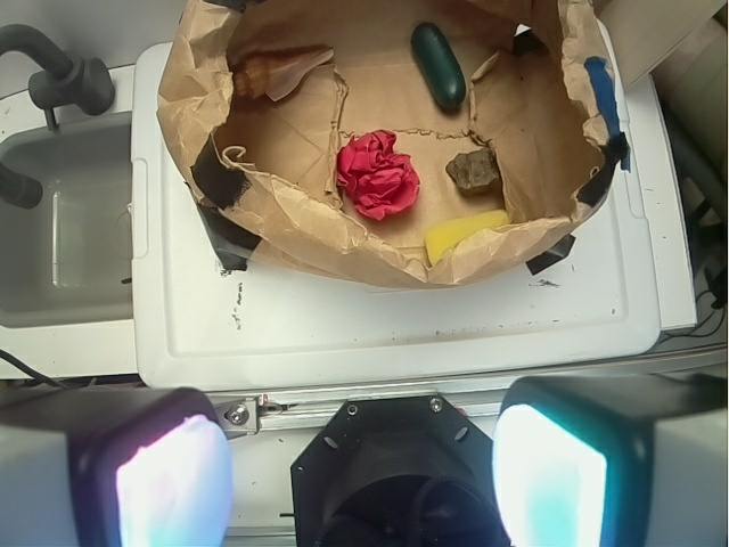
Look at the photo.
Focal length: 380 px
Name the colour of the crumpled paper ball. Pinkish red.
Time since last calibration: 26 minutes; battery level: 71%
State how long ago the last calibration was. 26 minutes
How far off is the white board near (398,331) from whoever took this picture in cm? 28.5 centimetres
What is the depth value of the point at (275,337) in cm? 28.9 centimetres
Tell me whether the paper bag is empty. No, the paper bag has several objects in it.
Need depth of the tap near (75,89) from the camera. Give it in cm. 29.9 centimetres
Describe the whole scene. An open brown paper bag patched with black and blue tape sits on a white plastic surface, with a few assorted objects inside it. A grey sink with a dark tap is on the left, and two gripper fingers with brightly glowing faces reach in from the bottom corners.
